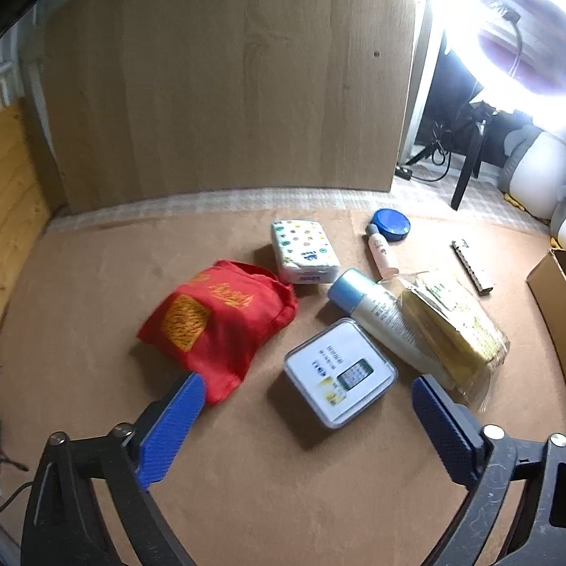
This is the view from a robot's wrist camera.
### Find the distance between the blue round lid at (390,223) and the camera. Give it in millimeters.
312 mm

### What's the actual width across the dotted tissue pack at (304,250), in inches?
2.2 in

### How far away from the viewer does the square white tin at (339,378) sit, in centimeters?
19.5 cm

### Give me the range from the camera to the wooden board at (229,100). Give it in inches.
10.4 in

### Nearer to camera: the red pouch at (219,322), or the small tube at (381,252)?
The red pouch

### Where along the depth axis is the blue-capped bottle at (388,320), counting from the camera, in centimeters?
22.0 cm

